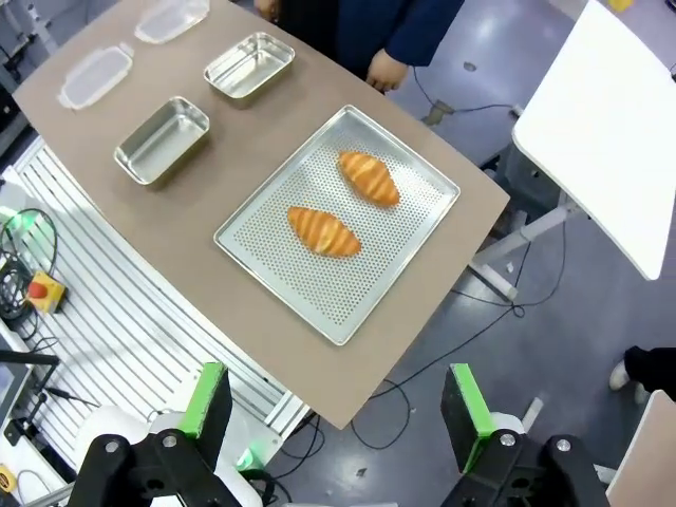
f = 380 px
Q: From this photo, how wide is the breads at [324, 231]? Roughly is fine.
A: 8 cm
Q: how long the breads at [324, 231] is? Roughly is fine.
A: 13 cm
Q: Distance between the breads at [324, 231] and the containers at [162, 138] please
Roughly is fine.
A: 40 cm
